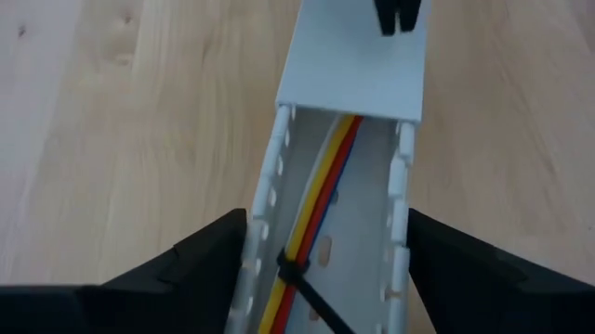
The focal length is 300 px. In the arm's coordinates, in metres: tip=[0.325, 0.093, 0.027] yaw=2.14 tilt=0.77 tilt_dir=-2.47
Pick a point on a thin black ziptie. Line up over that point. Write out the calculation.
Thin black ziptie: pixel (293, 270)
Where the gripper would land: (328, 234)
Error right in the image: about -0.014 m
Error up in the image: about -0.016 m
Image right, in the arm's axes = (cos(yaw), sin(yaw)) = (cos(2.14), sin(2.14)) = (-0.539, 0.842)
Image up, in the arm's axes = (-sin(yaw), cos(yaw)) = (-0.842, -0.539)
Move = error right * image right + error up * image up = -0.014 * (-0.539, 0.842) + (-0.016) * (-0.842, -0.539) = (0.021, -0.003) m
Goal = tip + move = (0.325, 0.093) + (0.021, -0.003) = (0.346, 0.090) m
Distance to move = sqrt(0.021^2 + (-0.003)^2) = 0.021 m
Lined up to begin with (within 0.02 m)? 0.021 >= 0.02, so no
